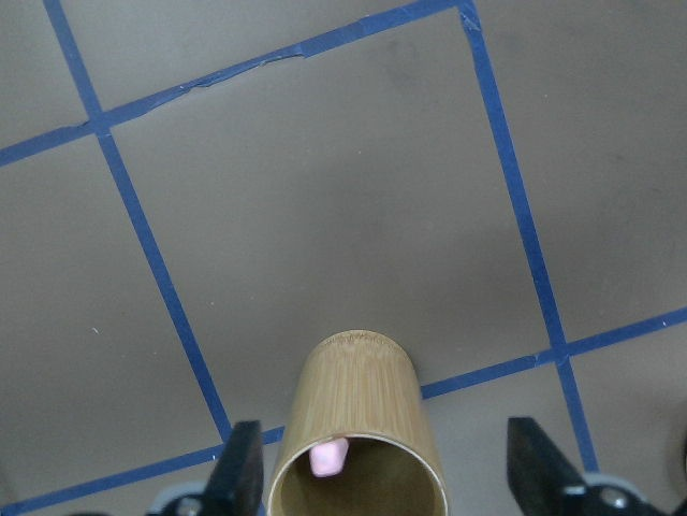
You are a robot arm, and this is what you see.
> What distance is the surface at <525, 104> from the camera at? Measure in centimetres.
approx. 30.8 centimetres
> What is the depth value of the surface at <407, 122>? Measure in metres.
approx. 0.312 metres
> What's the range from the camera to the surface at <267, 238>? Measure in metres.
approx. 0.328 metres
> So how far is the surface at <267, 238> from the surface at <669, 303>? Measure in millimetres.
approx. 268 millimetres
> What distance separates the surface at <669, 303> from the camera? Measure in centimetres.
approx. 32.8 centimetres
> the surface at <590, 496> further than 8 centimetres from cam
yes
